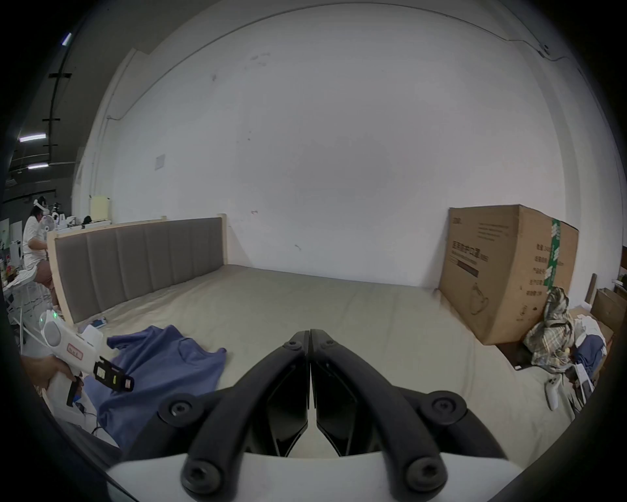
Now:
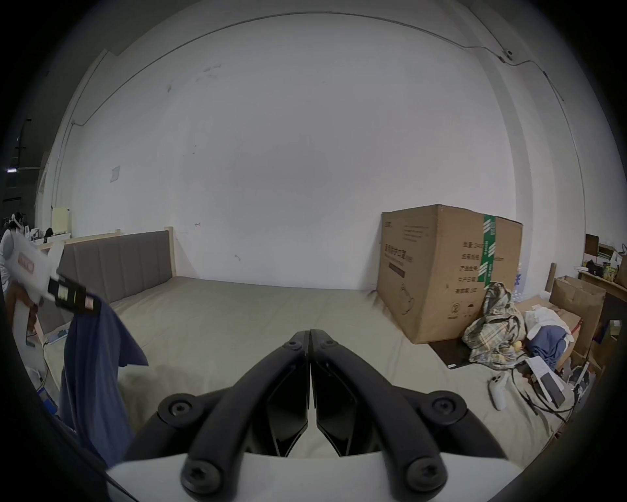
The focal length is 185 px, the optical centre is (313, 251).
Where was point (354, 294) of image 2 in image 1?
[419, 292]
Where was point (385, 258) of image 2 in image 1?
[452, 255]
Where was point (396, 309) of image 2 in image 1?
[465, 309]
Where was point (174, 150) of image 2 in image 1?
[226, 136]
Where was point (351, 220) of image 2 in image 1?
[420, 214]
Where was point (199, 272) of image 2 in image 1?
[254, 260]
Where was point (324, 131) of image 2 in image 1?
[389, 120]
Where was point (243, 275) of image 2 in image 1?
[302, 266]
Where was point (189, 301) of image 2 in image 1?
[248, 292]
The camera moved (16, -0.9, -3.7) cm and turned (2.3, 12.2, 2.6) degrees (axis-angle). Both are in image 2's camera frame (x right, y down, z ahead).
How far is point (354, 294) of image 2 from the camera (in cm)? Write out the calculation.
Same point in image 1: (419, 292)
Lens distortion: too large to triangulate
Depth by eye ≈ 106.2 cm
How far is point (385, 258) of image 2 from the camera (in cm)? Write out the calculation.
Same point in image 1: (452, 255)
Lens distortion: too large to triangulate
Depth by eye ≈ 101.6 cm
